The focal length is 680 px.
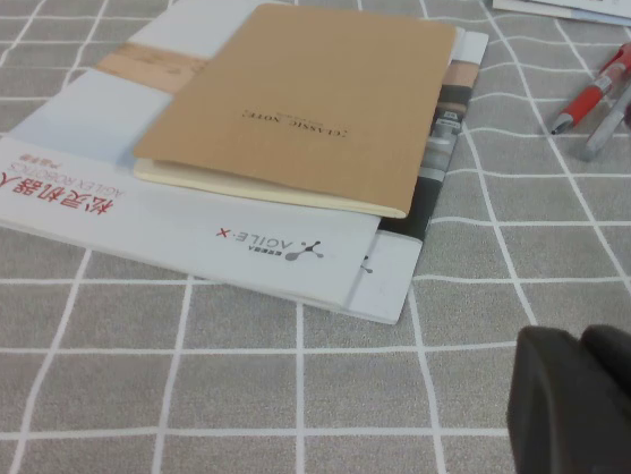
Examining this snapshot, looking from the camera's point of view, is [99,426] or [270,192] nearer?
[99,426]

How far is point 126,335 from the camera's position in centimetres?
28.3

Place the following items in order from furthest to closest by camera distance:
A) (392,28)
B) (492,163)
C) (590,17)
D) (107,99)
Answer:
(590,17), (392,28), (107,99), (492,163)

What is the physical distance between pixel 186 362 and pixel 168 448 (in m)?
0.04

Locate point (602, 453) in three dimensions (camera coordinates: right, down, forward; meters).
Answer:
(0.030, 0.022, 0.072)

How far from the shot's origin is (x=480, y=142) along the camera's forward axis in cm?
39.4

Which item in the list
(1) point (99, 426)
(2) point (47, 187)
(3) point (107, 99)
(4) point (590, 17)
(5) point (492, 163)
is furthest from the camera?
(4) point (590, 17)

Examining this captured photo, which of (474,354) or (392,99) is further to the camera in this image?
(392,99)

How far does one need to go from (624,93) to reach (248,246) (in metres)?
0.26

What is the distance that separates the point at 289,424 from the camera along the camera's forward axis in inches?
9.93

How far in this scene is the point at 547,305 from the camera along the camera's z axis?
29.9 centimetres

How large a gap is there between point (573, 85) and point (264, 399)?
0.999 ft

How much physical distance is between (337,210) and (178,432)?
0.14 metres

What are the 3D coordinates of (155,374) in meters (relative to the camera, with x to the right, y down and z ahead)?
(-0.062, 0.054, 0.268)

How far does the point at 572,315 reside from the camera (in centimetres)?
29.5

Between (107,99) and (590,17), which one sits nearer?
(107,99)

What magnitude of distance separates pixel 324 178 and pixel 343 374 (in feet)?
0.36

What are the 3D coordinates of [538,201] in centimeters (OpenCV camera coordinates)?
(11.4, -1.8, 35.4)

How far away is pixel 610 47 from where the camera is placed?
487 mm

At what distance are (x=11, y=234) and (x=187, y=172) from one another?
3.46 inches

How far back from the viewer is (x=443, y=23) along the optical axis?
511mm

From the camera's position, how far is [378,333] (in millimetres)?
285

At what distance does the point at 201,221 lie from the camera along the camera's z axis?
33.1cm
